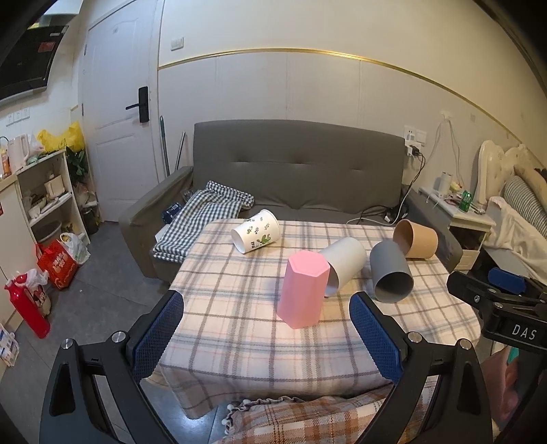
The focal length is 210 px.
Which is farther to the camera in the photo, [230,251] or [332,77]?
[332,77]

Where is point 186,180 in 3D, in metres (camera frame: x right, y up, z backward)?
(-0.444, 0.299, -1.093)

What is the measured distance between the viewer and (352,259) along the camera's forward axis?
31.3 centimetres

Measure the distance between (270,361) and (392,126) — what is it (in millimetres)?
1258

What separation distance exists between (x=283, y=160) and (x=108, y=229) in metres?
1.608

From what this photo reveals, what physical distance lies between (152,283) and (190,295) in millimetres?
867

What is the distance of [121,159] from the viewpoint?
1258 mm

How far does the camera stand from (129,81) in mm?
931

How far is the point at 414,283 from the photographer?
337 mm

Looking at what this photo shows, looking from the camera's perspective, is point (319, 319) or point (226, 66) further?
point (226, 66)

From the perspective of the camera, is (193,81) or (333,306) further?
(193,81)

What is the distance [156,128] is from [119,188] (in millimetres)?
629

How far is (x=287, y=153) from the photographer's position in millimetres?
1003

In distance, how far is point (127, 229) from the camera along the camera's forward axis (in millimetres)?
711

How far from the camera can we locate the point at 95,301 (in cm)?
84.0

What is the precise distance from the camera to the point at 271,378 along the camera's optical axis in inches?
8.21

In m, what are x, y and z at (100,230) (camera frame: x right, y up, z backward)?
(-1.508, 0.038, -1.489)
